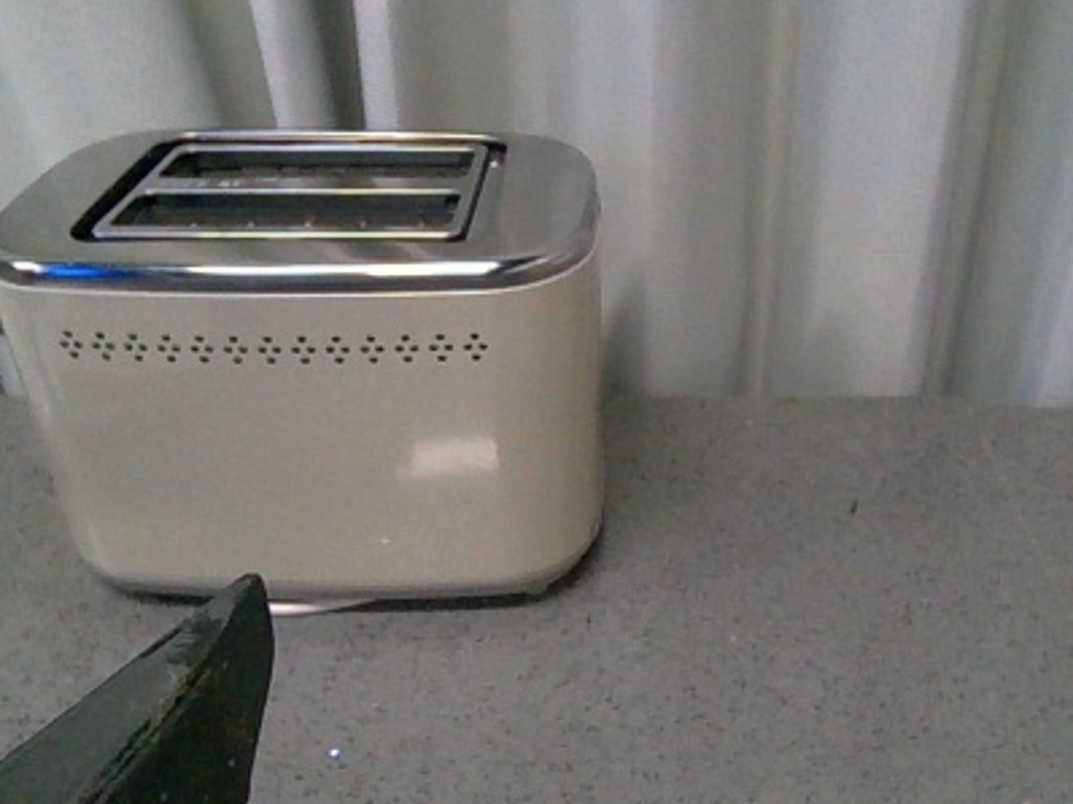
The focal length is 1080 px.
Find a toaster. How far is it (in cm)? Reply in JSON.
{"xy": [311, 349], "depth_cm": 42.3}
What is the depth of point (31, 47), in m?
0.56
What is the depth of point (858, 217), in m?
0.62
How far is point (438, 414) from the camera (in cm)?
43.7
